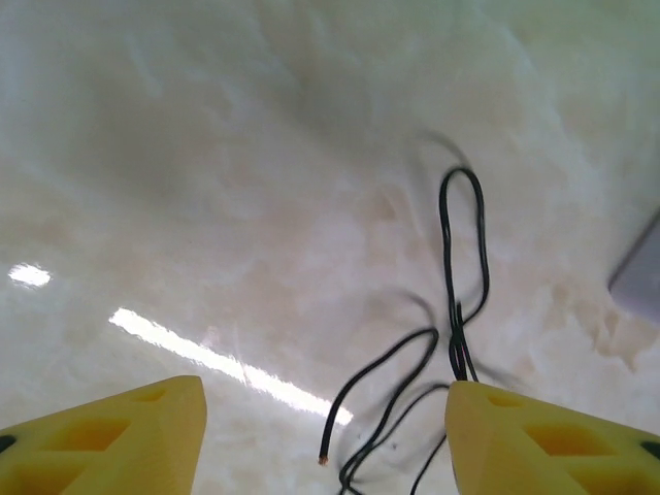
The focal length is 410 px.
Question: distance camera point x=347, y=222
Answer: Approximately 14.9 cm.

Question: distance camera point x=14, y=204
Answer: Approximately 12.3 cm.

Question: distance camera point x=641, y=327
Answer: Approximately 19.9 cm.

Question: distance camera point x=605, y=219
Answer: Approximately 17.5 cm.

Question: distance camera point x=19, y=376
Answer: Approximately 13.7 cm.

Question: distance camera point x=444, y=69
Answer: Approximately 14.1 cm.

